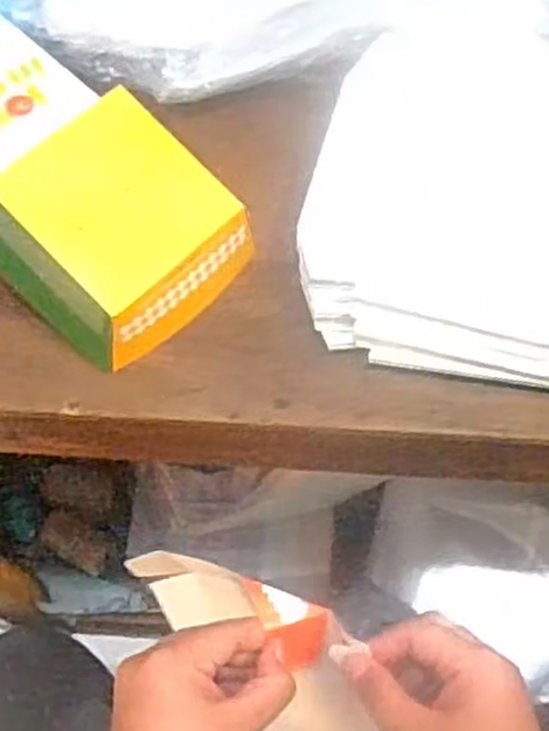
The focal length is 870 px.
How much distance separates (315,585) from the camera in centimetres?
86.6

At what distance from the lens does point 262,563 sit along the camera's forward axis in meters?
0.88

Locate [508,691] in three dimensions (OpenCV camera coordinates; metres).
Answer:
(0.106, 0.148, 0.380)

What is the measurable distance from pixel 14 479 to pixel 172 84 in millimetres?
579

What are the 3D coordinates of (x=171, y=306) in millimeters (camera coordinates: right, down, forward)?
(-51, -28, 444)

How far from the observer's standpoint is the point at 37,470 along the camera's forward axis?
3.196 ft

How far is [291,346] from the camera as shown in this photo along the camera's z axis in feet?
1.53

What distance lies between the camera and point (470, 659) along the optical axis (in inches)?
15.18

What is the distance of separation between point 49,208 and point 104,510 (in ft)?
2.10

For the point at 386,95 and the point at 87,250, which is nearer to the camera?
the point at 87,250

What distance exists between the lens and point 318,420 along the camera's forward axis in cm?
44.5

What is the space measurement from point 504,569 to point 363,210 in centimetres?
47.1

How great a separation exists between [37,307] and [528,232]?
260 mm

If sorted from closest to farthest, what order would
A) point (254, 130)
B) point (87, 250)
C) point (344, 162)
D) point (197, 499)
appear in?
point (87, 250)
point (344, 162)
point (254, 130)
point (197, 499)

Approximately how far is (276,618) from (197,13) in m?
0.35

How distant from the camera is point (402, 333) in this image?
1.444 feet

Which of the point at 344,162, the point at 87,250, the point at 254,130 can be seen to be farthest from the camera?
the point at 254,130

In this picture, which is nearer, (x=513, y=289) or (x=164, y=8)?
(x=513, y=289)

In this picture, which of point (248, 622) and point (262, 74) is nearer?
point (248, 622)

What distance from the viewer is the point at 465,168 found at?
48.9 cm

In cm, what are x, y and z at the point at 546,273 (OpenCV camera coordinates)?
(14.2, -4.7, 45.6)

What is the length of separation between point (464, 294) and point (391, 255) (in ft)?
0.14

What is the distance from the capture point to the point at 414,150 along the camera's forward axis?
0.49 meters
